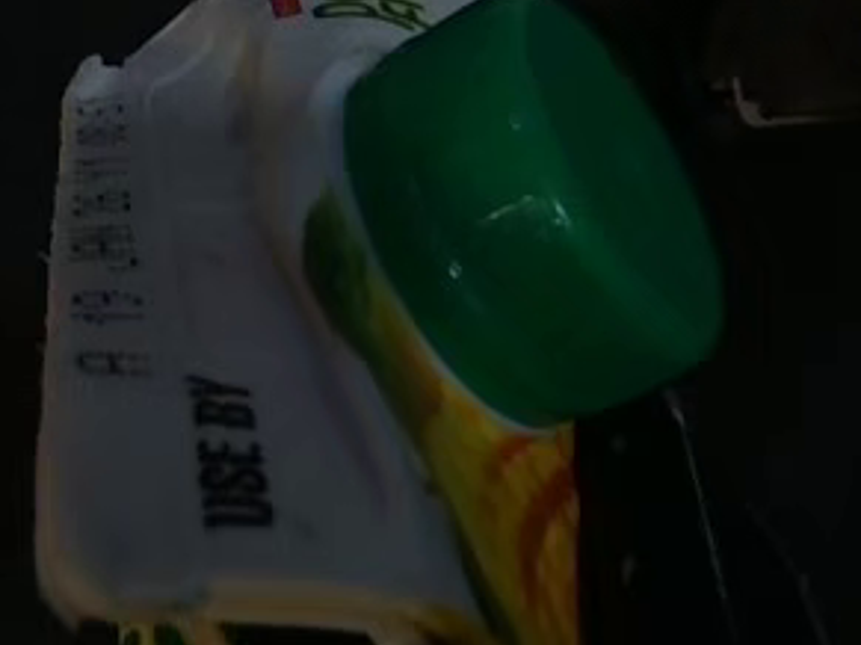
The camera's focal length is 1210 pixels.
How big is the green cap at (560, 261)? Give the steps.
Physical size ≈ 2.5 cm
Endpoints: (424, 35), (640, 395)
Apparent size = √((640 - 424)² + (395 - 35)²) = 420 px
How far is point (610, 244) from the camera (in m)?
0.066
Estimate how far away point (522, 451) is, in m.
0.069
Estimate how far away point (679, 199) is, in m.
0.079
